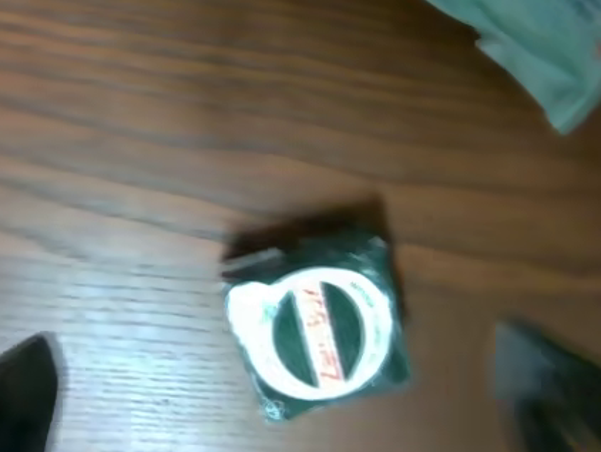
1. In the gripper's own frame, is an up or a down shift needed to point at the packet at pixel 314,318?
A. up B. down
B
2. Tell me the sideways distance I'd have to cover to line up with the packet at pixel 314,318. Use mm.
19 mm right
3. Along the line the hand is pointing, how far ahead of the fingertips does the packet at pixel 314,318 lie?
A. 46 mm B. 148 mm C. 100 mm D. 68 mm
D
